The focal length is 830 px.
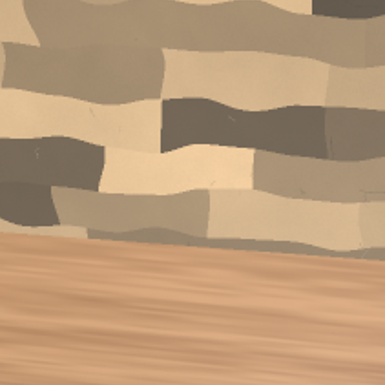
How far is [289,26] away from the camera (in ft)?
0.97

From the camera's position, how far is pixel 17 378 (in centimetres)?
38.8

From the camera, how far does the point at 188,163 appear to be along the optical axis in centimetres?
32.6

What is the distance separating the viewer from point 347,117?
0.31m
